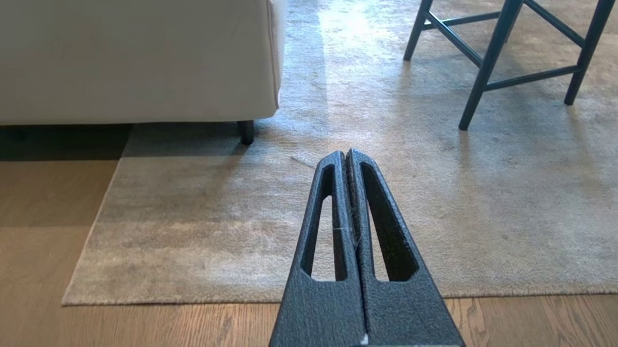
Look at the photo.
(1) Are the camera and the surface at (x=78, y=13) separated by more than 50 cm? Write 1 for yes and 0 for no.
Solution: 1
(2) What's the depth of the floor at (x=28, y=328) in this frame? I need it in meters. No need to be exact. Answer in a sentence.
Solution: The floor at (x=28, y=328) is at a depth of 0.74 m.
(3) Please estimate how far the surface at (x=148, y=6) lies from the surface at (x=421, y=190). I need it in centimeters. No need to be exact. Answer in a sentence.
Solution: distance from the surface at (x=148, y=6) to the surface at (x=421, y=190) is roughly 71 cm
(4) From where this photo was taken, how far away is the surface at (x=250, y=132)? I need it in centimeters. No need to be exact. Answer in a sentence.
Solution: The surface at (x=250, y=132) is at a depth of 103 cm.
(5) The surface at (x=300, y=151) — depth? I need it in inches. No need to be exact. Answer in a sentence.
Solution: The surface at (x=300, y=151) appears at a camera distance of 40 in.
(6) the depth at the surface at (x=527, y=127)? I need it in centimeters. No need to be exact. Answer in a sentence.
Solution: Along the camera's viewing axis, the surface at (x=527, y=127) is 108 cm out.
